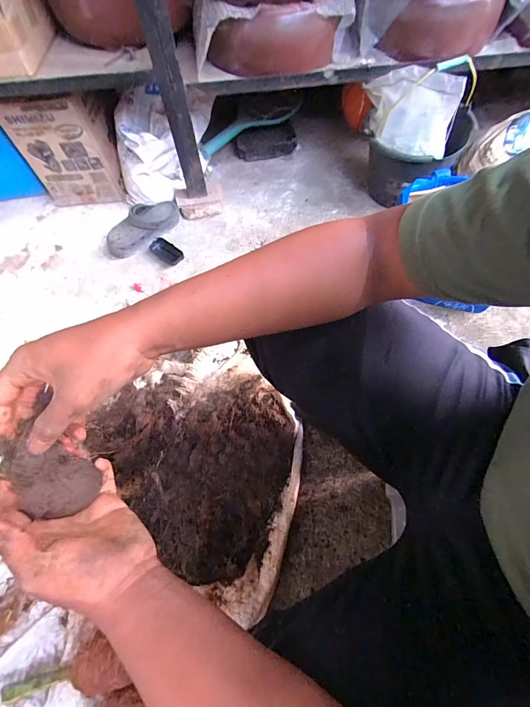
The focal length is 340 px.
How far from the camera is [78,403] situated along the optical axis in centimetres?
26.2

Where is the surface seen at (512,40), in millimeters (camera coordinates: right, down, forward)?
(570, -723, 785)

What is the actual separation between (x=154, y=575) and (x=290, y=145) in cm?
117.2

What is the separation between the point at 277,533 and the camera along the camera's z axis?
660mm

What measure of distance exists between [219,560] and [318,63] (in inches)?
44.61

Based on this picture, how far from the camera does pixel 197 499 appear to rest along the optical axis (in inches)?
26.67

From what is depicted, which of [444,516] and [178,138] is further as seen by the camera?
[178,138]

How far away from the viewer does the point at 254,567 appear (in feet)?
2.088

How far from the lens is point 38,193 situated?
110.8 centimetres

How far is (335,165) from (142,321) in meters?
1.021

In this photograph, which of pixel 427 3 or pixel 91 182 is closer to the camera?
pixel 427 3

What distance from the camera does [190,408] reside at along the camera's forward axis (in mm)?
783

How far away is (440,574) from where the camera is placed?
376 mm

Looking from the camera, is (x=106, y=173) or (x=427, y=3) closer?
(x=427, y=3)

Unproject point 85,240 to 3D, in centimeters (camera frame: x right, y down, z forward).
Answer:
(-54.5, -34.3, 103.1)

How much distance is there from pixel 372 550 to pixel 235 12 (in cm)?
107.4

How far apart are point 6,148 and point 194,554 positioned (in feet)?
3.832

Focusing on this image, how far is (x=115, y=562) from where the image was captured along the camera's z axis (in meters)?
0.267

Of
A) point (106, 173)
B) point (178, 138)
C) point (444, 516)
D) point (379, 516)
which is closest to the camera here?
point (444, 516)

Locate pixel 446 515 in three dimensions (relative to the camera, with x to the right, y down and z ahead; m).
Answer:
(0.211, 0.188, 0.395)

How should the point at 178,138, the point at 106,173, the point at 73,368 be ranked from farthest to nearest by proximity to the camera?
the point at 106,173 → the point at 178,138 → the point at 73,368

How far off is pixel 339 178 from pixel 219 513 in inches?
39.16

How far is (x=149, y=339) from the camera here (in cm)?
28.2
